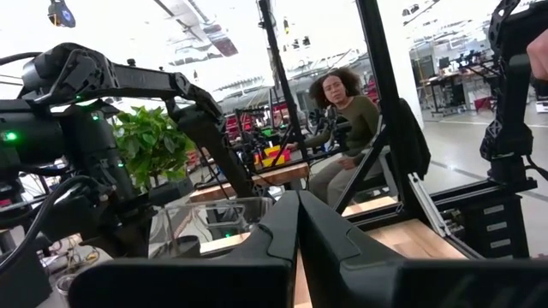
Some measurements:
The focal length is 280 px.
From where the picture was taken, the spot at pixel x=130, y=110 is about 57.2 cm away.
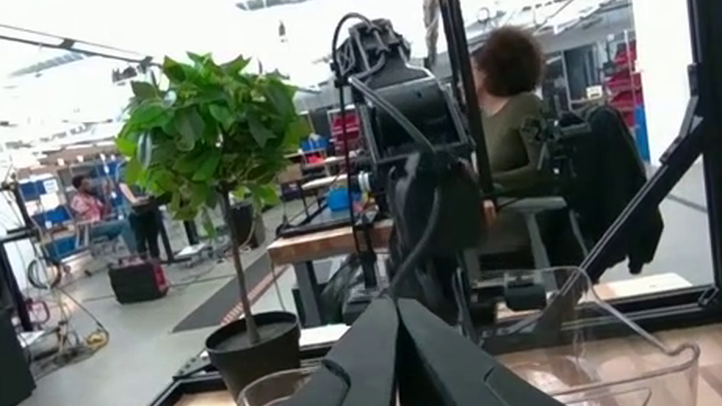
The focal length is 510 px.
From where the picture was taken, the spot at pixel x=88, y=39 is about 461.0 cm away.
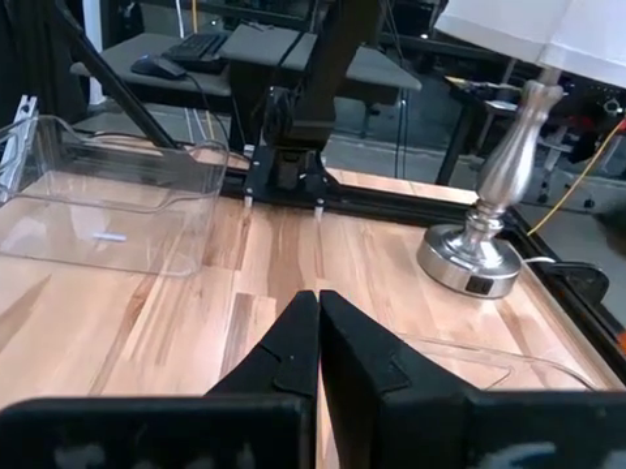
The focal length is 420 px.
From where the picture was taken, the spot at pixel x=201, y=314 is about 41.6 cm away.
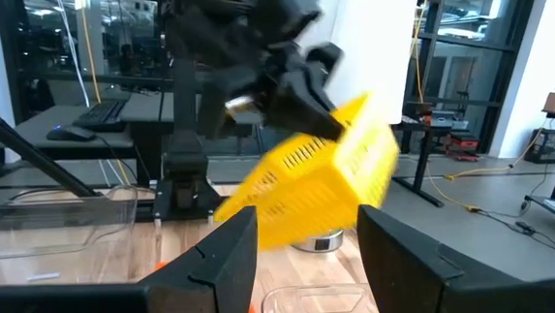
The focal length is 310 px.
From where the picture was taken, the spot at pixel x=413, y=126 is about 273.9 cm away.
